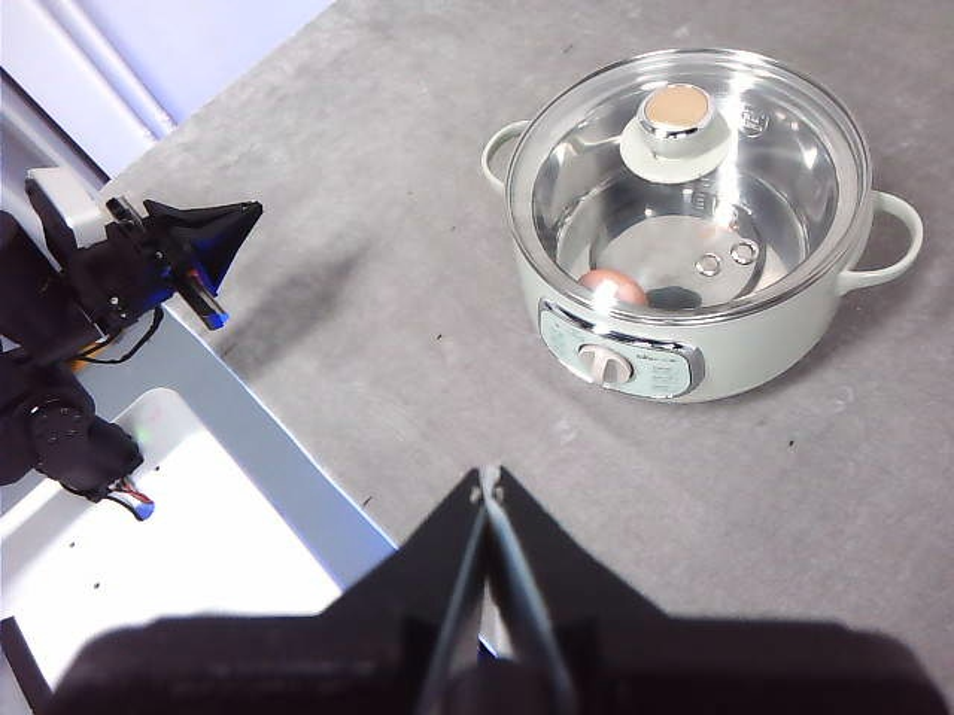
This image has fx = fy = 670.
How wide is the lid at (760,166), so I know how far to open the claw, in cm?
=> 23.8
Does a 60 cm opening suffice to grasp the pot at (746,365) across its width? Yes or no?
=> Yes.
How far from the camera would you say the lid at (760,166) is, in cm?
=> 51.5
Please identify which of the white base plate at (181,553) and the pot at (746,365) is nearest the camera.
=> pot
